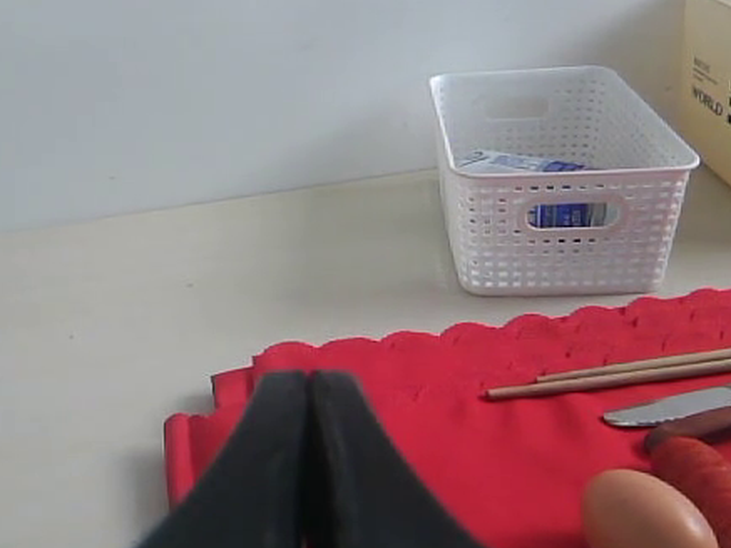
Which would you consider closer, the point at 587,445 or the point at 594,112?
the point at 587,445

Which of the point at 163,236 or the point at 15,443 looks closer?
the point at 15,443

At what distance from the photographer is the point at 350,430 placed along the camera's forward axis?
3.86 inches

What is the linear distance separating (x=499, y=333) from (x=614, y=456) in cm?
11.1

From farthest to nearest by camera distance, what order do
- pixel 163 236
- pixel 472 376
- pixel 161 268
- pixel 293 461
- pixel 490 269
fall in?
pixel 163 236 → pixel 161 268 → pixel 490 269 → pixel 472 376 → pixel 293 461

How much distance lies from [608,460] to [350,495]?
14.00 inches

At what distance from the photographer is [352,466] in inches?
3.54

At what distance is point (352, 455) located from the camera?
0.092 m

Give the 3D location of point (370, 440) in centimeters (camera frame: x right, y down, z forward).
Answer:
(0.0, 1.9, 9.6)

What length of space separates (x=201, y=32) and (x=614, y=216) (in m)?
0.348

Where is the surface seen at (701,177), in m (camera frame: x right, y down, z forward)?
(0.291, -0.085, 0.739)

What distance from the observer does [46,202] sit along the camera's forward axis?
675 millimetres

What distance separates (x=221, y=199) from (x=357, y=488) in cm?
65.8

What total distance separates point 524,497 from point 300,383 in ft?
1.010

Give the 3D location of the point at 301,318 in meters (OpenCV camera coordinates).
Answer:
(-0.043, 0.030, 0.551)

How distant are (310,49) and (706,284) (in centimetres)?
35.4

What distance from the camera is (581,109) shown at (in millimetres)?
727

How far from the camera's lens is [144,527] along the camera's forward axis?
0.395m

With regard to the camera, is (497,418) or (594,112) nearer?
(497,418)

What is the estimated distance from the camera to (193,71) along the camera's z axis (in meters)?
0.659

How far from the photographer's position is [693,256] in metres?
0.622

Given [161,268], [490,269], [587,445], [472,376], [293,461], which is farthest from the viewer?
[161,268]

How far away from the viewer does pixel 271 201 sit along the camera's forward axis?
718mm
